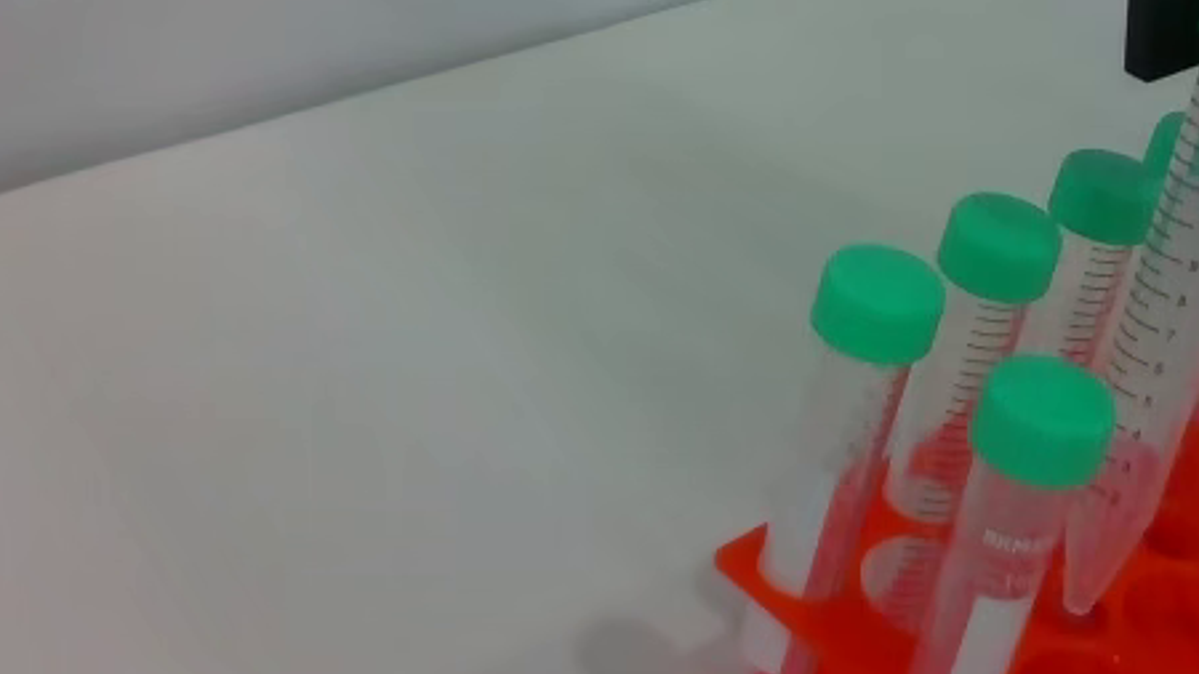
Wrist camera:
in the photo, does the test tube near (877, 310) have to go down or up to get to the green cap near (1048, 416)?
down
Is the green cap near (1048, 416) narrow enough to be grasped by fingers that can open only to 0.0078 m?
no
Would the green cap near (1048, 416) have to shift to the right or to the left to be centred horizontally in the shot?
left
